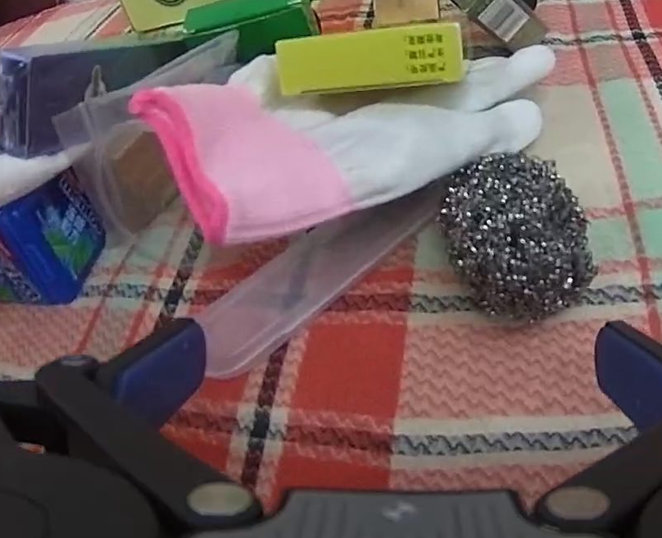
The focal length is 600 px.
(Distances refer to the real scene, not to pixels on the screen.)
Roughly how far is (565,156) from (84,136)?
0.628ft

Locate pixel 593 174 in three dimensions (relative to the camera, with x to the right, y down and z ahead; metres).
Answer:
(0.102, -0.035, 0.221)

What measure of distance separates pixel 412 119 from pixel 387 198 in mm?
30

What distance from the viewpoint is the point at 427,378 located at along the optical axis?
0.183 metres

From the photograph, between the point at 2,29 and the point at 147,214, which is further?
the point at 2,29

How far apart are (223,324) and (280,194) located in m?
0.053

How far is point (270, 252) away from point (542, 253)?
116mm

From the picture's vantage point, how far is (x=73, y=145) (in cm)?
21.9

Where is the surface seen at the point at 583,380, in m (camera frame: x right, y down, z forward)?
(0.073, 0.035, 0.168)

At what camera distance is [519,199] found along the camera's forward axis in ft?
0.539

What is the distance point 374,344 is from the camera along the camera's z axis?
0.647 ft

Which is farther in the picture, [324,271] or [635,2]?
[635,2]

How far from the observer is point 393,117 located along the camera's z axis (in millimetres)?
207

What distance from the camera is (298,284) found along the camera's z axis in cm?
21.2

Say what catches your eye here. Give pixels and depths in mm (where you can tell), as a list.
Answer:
- steel scourer [515, 236]: 156 mm
- pink-cuffed glove [315, 154]: 200 mm
- blue box [28, 240]: 223 mm
- clear case [306, 285]

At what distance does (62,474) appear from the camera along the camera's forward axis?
0.062 m

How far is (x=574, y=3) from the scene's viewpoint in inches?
12.11

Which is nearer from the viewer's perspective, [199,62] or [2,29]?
[199,62]
